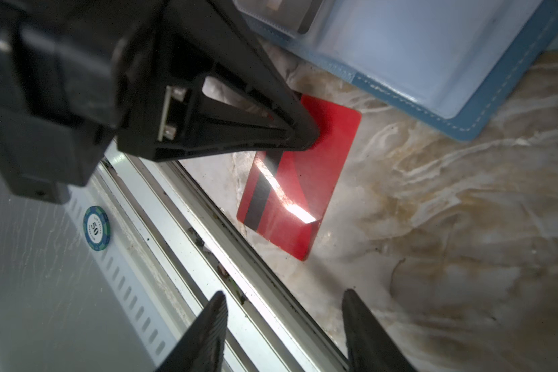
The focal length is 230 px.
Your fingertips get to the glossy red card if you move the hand 0.002 meters to the right, 0.023 meters up and 0.056 meters forward.
